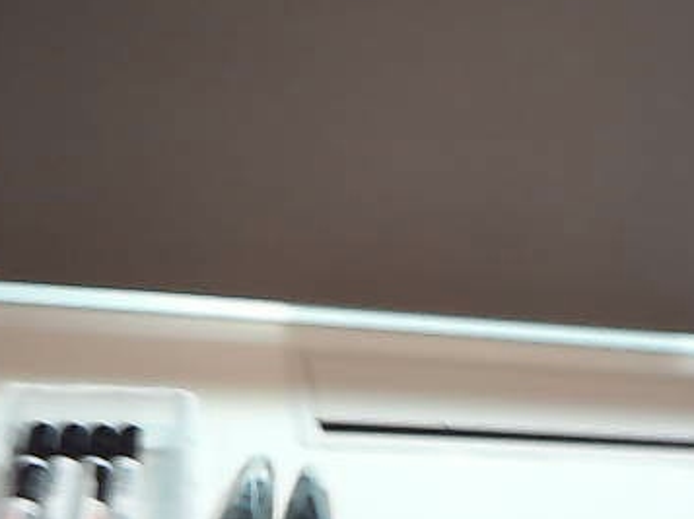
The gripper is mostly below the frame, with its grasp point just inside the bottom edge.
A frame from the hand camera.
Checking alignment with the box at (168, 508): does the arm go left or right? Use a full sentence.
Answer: Compared with the jaws, the box at (168, 508) is off to the left.
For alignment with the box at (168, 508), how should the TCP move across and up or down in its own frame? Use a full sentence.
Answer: The sideways and vertical offset from the gripper's axis to the box at (168, 508) is 91 millimeters left and 292 millimeters down.
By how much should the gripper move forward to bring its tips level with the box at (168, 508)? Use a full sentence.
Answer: Along where the gripper points, the separation between its tips and the box at (168, 508) is 240 millimeters.
